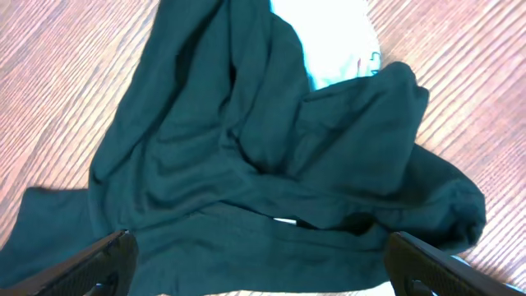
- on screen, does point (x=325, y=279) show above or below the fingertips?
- Below.
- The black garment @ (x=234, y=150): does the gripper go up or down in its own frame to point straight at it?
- Down.
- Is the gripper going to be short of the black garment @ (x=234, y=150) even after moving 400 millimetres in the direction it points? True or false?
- False.
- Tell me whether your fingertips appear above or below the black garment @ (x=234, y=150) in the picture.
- Below.
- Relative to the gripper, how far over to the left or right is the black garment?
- Left: 30 millimetres.
